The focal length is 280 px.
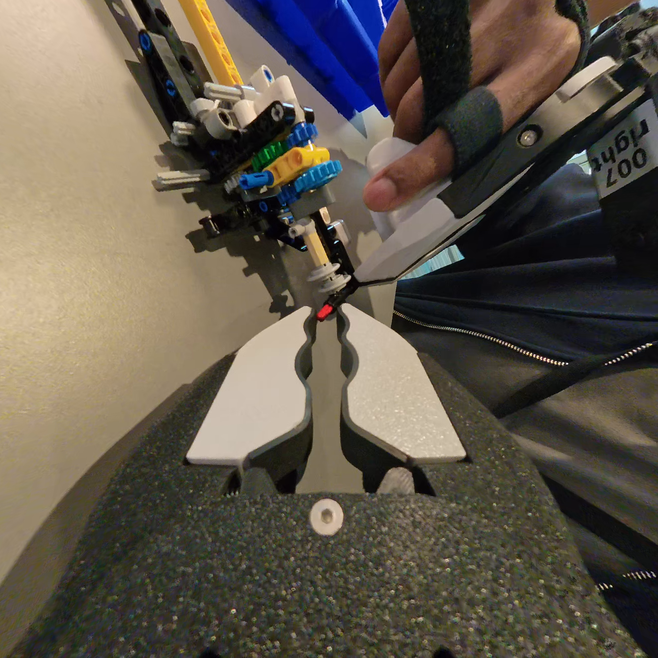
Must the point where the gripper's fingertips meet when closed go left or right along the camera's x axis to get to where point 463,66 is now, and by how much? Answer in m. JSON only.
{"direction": "right", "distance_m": 0.052}

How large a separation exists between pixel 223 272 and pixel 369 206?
3.07 inches

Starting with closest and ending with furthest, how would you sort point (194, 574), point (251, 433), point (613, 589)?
point (194, 574), point (251, 433), point (613, 589)

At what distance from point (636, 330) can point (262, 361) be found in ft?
0.975

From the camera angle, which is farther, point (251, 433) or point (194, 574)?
point (251, 433)

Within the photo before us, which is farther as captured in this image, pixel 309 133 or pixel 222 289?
pixel 222 289

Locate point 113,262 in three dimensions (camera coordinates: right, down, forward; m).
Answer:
(-0.076, -0.024, 0.098)

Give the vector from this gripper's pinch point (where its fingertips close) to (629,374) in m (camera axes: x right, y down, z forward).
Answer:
(0.231, 0.044, 0.067)

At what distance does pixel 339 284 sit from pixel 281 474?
9.6 centimetres

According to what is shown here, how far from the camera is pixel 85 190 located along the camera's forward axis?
0.314 feet

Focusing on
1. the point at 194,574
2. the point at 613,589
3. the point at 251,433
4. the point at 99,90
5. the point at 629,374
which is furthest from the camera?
the point at 629,374

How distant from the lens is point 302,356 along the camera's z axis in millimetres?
96

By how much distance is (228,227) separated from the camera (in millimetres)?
130

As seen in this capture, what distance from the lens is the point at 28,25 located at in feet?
0.300

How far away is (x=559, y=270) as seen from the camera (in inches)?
10.52

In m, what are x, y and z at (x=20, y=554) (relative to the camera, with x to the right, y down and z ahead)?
(-0.077, 0.056, 0.069)

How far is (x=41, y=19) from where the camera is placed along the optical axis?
9.5cm

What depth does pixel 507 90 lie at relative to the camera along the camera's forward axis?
112mm

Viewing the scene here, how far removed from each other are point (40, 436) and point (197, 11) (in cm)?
17.0

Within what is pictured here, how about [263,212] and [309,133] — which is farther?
[263,212]

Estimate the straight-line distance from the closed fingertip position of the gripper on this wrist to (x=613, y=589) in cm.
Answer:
25.5

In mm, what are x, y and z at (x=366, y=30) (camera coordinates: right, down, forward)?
(43, -341, 315)

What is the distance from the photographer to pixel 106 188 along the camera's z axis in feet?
0.330

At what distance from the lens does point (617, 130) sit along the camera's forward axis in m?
0.143

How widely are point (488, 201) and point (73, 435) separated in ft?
0.591

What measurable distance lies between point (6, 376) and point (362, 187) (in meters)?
0.308

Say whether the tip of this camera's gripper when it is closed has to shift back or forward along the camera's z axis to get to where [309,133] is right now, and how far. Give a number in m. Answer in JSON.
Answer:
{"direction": "back", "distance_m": 0.036}
